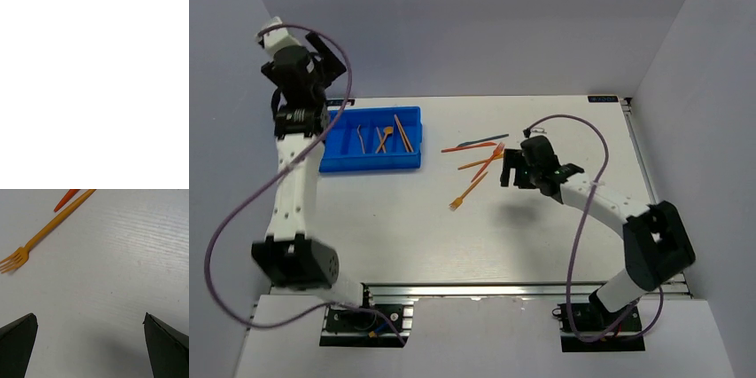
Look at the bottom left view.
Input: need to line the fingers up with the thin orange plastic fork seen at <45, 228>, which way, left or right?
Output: That's left.
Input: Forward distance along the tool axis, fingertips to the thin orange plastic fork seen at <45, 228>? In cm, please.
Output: Close to 15.7 cm.
